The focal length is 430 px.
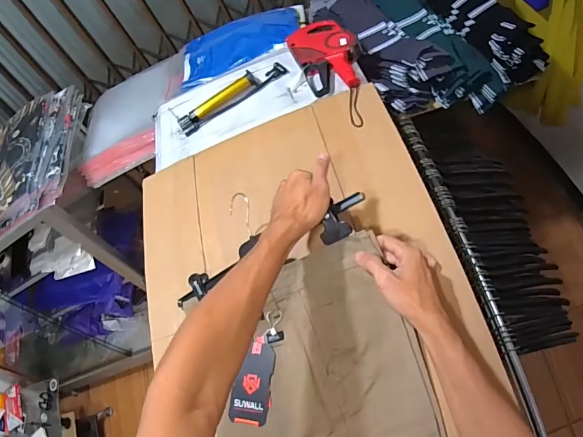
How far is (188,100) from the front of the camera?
3.056 feet

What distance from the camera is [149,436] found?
284mm

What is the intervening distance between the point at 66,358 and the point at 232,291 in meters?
1.74

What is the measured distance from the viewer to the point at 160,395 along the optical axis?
0.31 m

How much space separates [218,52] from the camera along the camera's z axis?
107.4 centimetres

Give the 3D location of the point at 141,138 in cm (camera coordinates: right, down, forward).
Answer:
(-38.9, -21.5, 105.7)

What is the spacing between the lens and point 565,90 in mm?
1220

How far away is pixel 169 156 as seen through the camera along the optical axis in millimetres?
900

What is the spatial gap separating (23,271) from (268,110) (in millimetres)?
922

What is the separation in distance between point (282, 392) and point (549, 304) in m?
0.59

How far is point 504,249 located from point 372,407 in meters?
0.52

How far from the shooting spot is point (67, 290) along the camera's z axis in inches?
52.12

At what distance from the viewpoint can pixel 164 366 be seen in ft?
1.12

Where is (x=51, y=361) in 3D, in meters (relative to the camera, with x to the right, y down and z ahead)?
(-1.152, 0.606, 1.711)

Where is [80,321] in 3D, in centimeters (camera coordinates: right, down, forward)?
(-79.7, 34.9, 143.4)

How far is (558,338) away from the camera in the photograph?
721 mm

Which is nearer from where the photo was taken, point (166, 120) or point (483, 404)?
point (483, 404)

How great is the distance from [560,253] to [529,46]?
96.5cm

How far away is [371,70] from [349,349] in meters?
0.64
